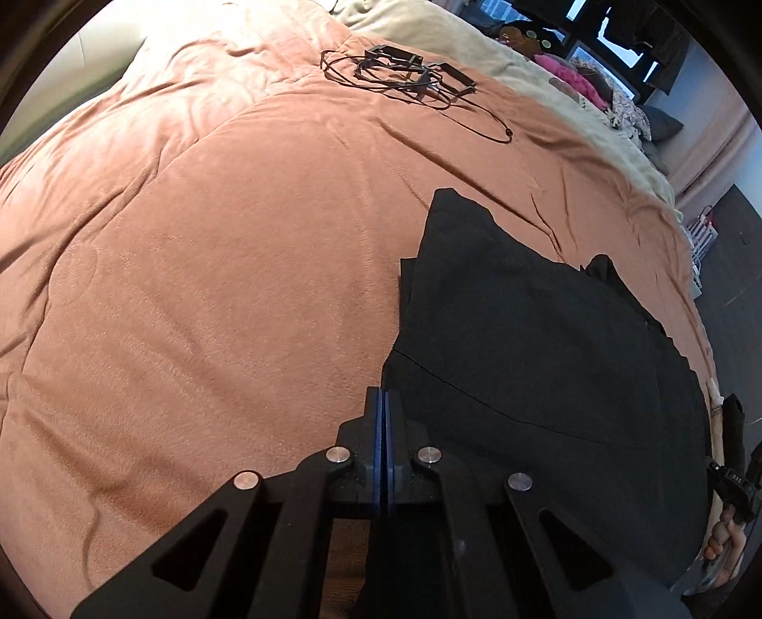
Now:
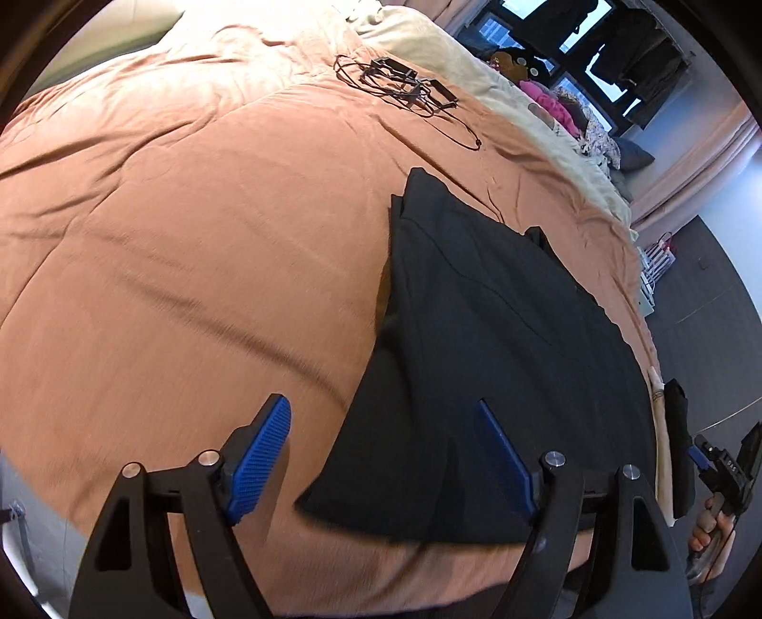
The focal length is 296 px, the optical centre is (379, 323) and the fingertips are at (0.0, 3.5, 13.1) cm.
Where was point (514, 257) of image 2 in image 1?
[585, 320]
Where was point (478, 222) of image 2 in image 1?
[535, 274]
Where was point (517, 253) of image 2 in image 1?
[586, 308]
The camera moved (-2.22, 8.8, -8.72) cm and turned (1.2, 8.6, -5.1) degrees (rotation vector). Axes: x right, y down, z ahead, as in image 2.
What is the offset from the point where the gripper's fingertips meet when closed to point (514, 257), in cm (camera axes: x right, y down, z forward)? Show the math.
Match in image 1: (585, 320)
Lens distortion: too large to triangulate
Estimated depth ≈ 29.2 cm
Right of the camera ≈ 14.7 cm
Down from the camera ≈ -7.1 cm
From the fingertips = (right, down, depth) - fingertips = (14.7, -7.1, 29.2) - (0.0, 3.5, 13.1) = (14.7, -10.6, 16.1) cm
Between the fingers? no
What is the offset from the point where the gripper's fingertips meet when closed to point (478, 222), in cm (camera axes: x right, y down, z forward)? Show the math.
Match in image 1: (535, 274)
Lens distortion: too large to triangulate
Estimated depth ≈ 29.0 cm
Right of the camera ≈ 10.6 cm
Down from the camera ≈ -10.8 cm
From the fingertips = (right, down, depth) - fingertips = (10.6, -10.8, 29.0) - (0.0, 3.5, 13.1) = (10.6, -14.3, 15.9) cm
Between the fingers? no
